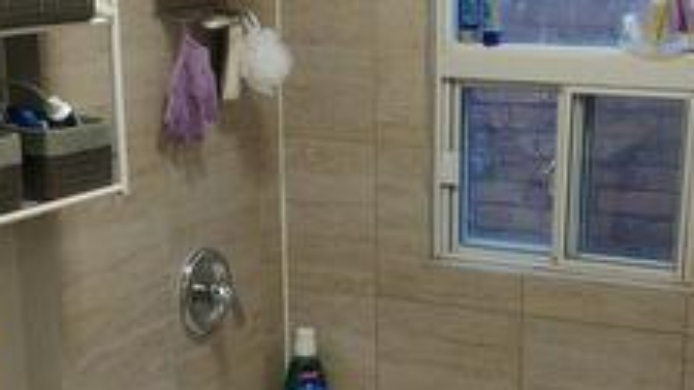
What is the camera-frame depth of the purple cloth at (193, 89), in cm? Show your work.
Edge pixels: (195, 33), (175, 149)
True size parallel to the image plane ≈ 23.9 cm
Size in pixels = √((195 − 175)² + (149 − 33)²) = 118 px
Focal length ≈ 1250 px
Distance = focal length × true size / size in pixels = 1250 × 23.9 / 118 = 253.2 cm
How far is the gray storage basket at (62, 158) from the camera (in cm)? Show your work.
Edge pixels: (23, 169), (114, 147)
True size parallel to the image plane ≈ 15.0 cm
Size in pixels = √((114 − 23)² + (169 − 147)²) = 94 px
Distance = focal length × true size / size in pixels = 1250 × 15.0 / 94 = 199.5 cm
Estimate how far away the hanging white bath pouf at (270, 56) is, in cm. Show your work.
Edge pixels: (255, 17), (255, 94)
True size parallel to the image plane ≈ 16.7 cm
Size in pixels = 94 − 17 = 77 px
Distance = focal length × true size / size in pixels = 1250 × 16.7 / 77 = 271.1 cm
